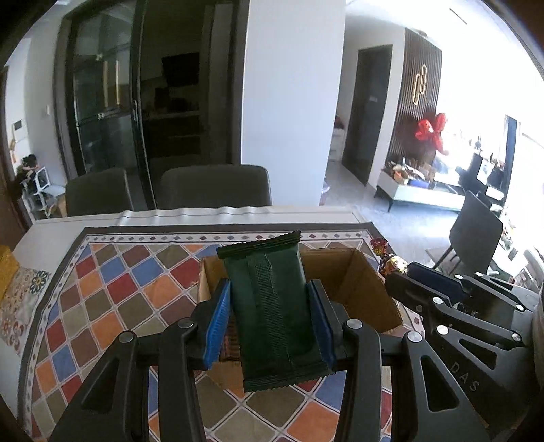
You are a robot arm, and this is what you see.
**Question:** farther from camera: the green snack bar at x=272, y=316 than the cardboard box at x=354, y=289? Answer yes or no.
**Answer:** No.

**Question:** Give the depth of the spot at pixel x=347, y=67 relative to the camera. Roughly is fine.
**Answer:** Roughly 253 cm.

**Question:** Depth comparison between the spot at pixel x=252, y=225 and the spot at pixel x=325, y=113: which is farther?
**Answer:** Farther: the spot at pixel x=325, y=113

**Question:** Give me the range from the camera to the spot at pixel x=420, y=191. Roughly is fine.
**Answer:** About 196 cm from the camera.

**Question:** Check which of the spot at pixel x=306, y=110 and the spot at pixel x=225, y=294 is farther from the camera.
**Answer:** Looks like the spot at pixel x=306, y=110.

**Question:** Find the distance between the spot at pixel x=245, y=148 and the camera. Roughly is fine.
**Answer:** Somewhere near 124 cm.

